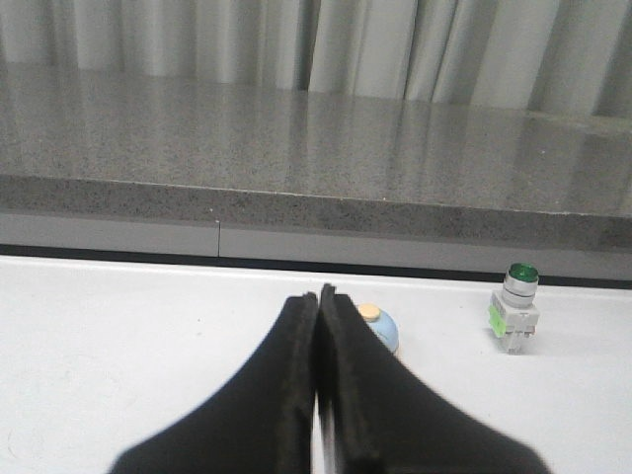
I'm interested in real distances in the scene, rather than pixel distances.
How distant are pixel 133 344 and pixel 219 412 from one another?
0.383 m

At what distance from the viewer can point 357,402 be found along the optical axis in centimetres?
7.1

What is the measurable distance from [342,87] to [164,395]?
0.884 metres

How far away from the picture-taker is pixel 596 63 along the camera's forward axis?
111.2cm

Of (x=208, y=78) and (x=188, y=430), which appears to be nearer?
(x=188, y=430)

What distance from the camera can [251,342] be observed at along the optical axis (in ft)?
1.413

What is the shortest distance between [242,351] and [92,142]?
1.137 ft

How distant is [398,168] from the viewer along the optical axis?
615 millimetres

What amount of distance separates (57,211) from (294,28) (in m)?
0.690

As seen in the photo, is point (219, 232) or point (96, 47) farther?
point (96, 47)

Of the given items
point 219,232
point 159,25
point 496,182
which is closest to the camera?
point 219,232

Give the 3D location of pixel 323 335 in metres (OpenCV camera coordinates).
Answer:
(0.001, 0.027, 0.109)

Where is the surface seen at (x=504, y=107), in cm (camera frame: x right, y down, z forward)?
(44.3, -25.5, 115.3)

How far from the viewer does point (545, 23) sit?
1056 mm

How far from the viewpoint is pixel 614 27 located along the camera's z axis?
1.063 meters

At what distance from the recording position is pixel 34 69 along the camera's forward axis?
3.317 ft

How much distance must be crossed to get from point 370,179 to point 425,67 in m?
0.608

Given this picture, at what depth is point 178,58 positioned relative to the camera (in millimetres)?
1072

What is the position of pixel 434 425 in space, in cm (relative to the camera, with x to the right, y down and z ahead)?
(1.6, 2.8, 6.5)

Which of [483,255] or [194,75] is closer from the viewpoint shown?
[483,255]

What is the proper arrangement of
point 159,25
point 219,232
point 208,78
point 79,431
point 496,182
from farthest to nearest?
1. point 208,78
2. point 159,25
3. point 496,182
4. point 219,232
5. point 79,431

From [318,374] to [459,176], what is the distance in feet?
1.767

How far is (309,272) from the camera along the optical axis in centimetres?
55.9
